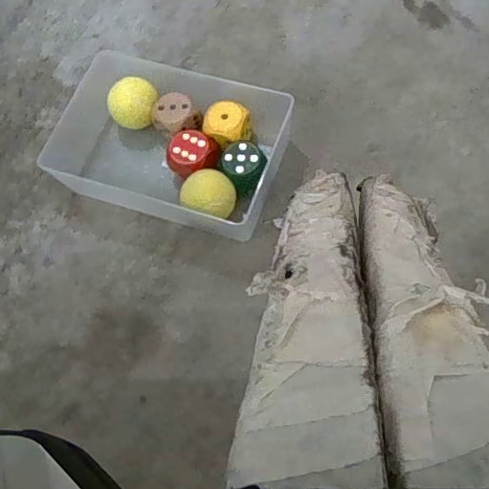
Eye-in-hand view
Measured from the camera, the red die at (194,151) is 29 inches away.
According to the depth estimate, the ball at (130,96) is 30 inches from the camera.
